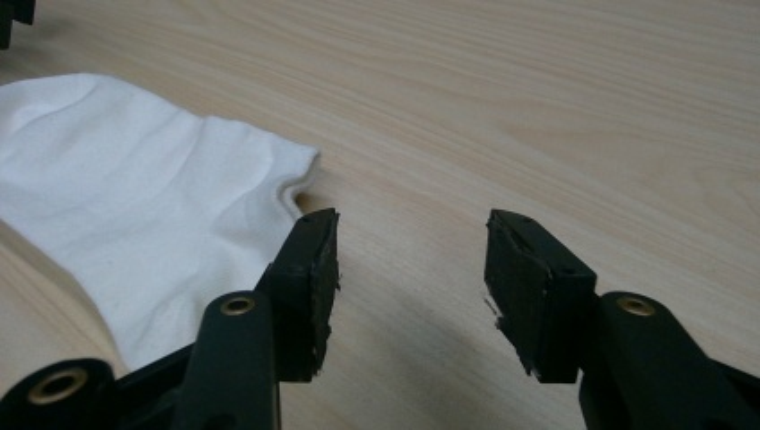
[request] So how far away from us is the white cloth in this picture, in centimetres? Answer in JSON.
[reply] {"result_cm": 14.8}
